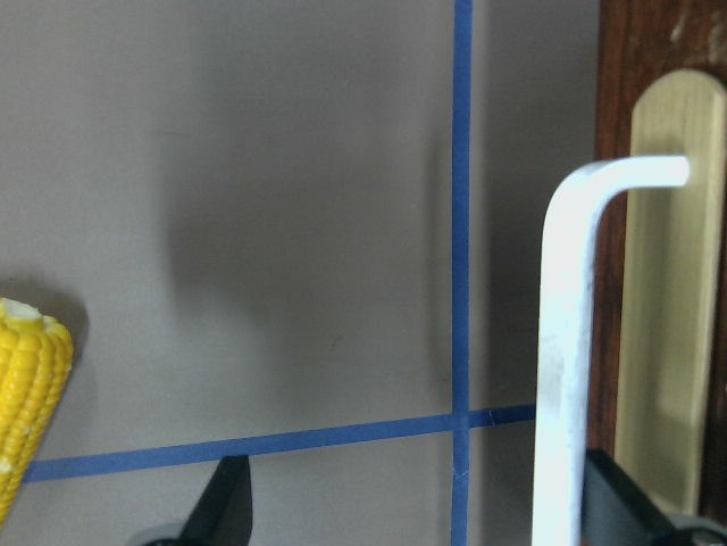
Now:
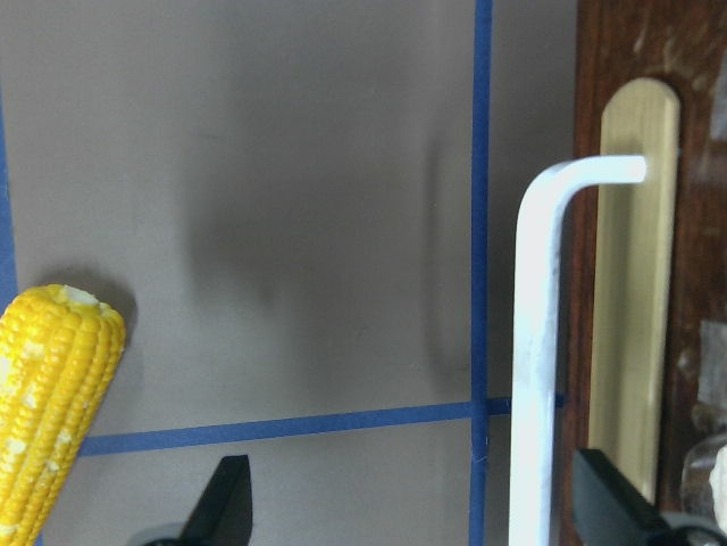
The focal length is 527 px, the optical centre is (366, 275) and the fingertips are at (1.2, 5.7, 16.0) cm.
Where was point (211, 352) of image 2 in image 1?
[173, 366]
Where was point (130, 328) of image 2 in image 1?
[80, 343]
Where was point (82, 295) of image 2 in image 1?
[22, 308]
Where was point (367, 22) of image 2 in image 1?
[339, 9]
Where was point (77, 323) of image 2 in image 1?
[14, 342]
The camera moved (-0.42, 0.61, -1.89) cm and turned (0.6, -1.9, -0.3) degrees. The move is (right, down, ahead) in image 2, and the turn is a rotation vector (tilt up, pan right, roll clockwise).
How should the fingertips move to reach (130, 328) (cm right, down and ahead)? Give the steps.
Match in image 1: (80, 343)
Lens distortion: small
Corrected for the turn = (80, 343) rotated by (-0.6, 1.9, 0.3) degrees = (102, 346)
Disparity in x = 102 - 130 = -28 px
Pixels from centre = 102 - 366 = -264 px
Depth = (focal length · move right - pixels from centre · move ahead) / disparity = (527 · (-0.42) - (-264) · (-1.89)) / (-28) = (-221.34 - 498.96) / (-28) = -720.3 / (-28) = 25.7 cm
Right of the camera = (x - centre x) · depth / focal length = (130 - 366) · 25.7 / 527 = -11.5 cm
Down from the camera = (y - centre y) · depth / focal length = (328 - 275) · 25.7 / 527 = 2.6 cm
Offset = (right, down, depth) - fingertips = (-11.5, 2.6, 25.7) - (1.2, 5.7, 16.0) = (-12.7, -3.1, 9.7) cm
Between the fingers? no
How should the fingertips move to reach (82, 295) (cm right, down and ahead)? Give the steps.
Match in image 1: (22, 308)
Lens distortion: small
Corrected for the turn = (22, 308) rotated by (-0.6, 1.9, 0.3) degrees = (46, 311)
Disparity in x = 46 - 82 = -36 px
Pixels from centre = 46 - 366 = -320 px
Depth = (focal length · move right - pixels from centre · move ahead) / disparity = (527 · (-0.42) - (-320) · (-1.89)) / (-36) = (-221.34 - 604.8) / (-36) = -826.14 / (-36) = 22.9 cm
Right of the camera = (x - centre x) · depth / focal length = (82 - 366) · 22.9 / 527 = -12.3 cm
Down from the camera = (y - centre y) · depth / focal length = (295 - 275) · 22.9 / 527 = 0.9 cm
Offset = (right, down, depth) - fingertips = (-12.3, 0.9, 22.9) - (1.2, 5.7, 16.0) = (-13.5, -4.8, 6.9) cm
Between the fingers? no
